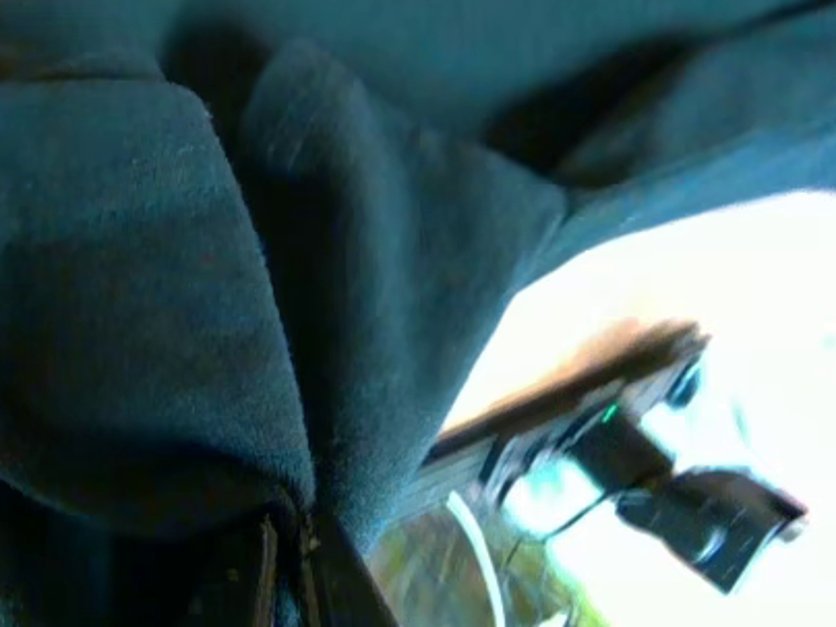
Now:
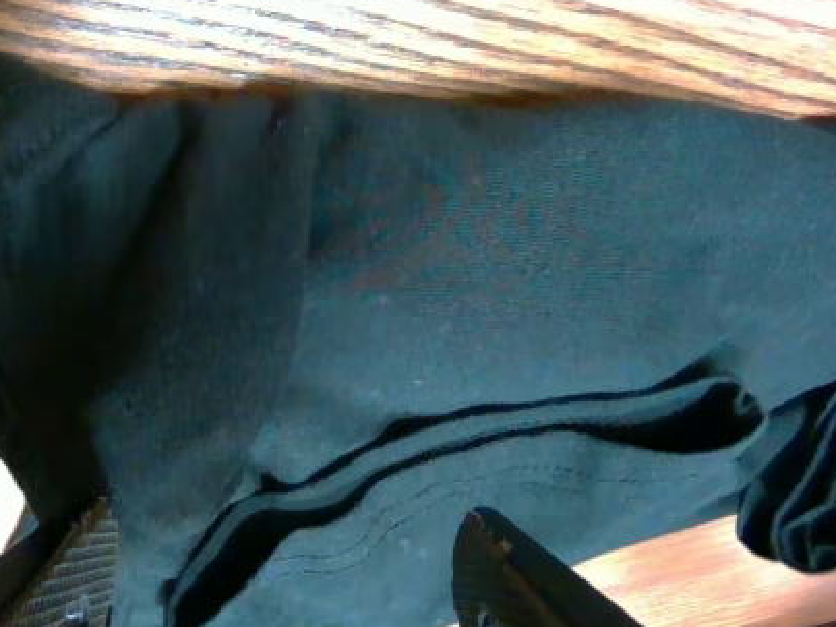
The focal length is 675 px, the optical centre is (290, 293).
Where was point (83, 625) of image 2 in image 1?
on the gripper
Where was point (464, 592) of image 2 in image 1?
on the gripper
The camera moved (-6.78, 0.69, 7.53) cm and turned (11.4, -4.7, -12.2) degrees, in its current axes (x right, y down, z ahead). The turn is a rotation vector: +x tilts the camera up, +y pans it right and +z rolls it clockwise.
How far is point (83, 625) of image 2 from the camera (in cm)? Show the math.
Same point in image 1: it moves with the camera, so can't triangulate
Depth by eye ~ 8.4 cm
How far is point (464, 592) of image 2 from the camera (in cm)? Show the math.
Same point in image 1: it moves with the camera, so can't triangulate
Depth by eye ~ 9.1 cm
